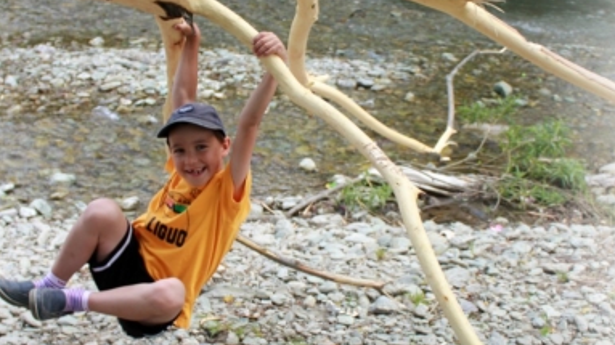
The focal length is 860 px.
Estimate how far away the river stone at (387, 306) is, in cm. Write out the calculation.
Endpoints: (369, 306), (400, 307)
Real size ≈ 14.8 cm
Size in the image = sqrt((400 - 369)^2 + (307 - 306)^2) = 31 px
Distance from the camera = focal length * real size / size in the image = 860 * 14.8 / 31 = 410.6 cm
